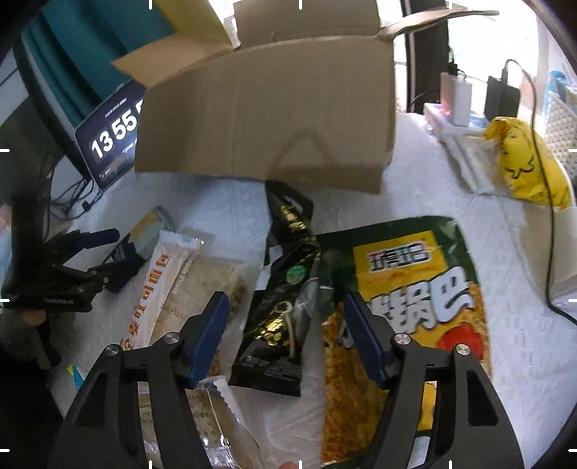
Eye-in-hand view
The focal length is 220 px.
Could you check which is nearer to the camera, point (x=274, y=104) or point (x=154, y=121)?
point (x=274, y=104)
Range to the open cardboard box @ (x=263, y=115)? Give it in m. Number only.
0.142
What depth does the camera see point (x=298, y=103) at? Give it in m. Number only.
0.132
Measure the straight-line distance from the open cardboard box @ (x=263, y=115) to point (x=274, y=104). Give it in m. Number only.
0.011
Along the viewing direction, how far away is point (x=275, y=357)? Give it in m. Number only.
0.104
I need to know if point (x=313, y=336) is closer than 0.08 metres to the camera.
no
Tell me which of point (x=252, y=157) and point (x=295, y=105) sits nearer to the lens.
point (x=295, y=105)
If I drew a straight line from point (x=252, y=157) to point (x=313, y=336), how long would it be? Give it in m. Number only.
0.129
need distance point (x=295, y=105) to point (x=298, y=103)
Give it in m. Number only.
0.002
